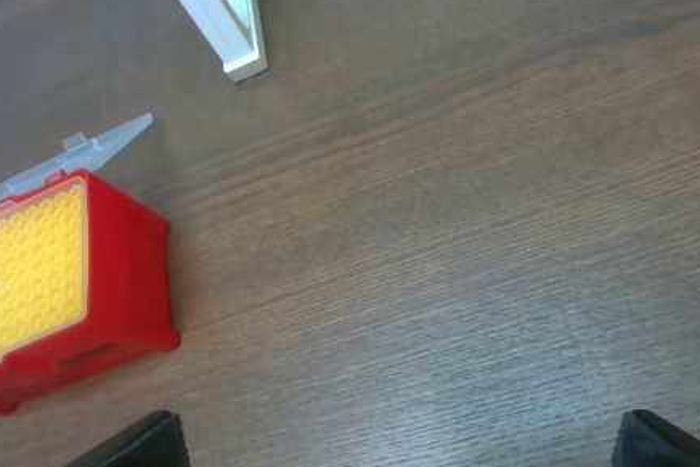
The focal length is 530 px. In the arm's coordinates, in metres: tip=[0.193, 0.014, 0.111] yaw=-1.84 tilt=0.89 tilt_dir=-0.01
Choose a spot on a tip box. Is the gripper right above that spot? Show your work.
Tip box: at (18, 292)
Where the gripper would land: (495, 440)
Offset right in the image ≈ -0.213 m
Offset up in the image ≈ 0.061 m
Image right, in the arm's axes = (cos(yaw), sin(yaw)) = (cos(-1.84), sin(-1.84)) = (-0.266, -0.964)
Image up, in the arm's axes = (-sin(yaw), cos(yaw)) = (0.964, -0.266)
Move = offset right * image right + offset up * image up = -0.213 * (-0.266, -0.964) + 0.061 * (0.964, -0.266) = (0.115, 0.189) m
Target = tip + move = (0.193, 0.014) + (0.115, 0.189) = (0.308, 0.203) m
Distance to move = sqrt(0.115^2 + 0.189^2) = 0.221 m
Lined up (within 0.02 m)? 0.221 >= 0.02, so no
